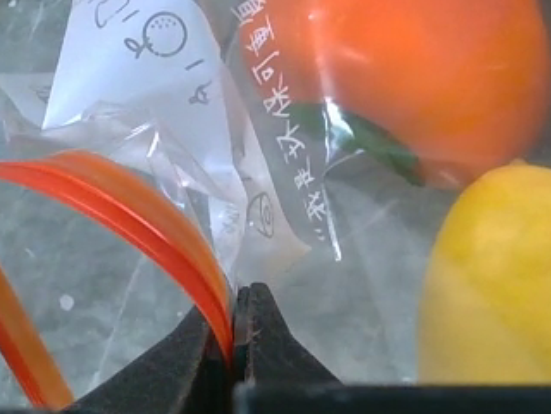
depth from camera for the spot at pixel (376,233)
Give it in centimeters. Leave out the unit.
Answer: 22.2
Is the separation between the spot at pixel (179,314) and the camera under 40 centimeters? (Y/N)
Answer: Y
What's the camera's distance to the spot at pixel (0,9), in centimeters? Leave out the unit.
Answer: 32.0
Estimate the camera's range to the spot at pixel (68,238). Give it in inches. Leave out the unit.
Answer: 11.2
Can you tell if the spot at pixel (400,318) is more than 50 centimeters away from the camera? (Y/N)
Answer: N
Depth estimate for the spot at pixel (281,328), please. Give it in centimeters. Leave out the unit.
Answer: 11.1
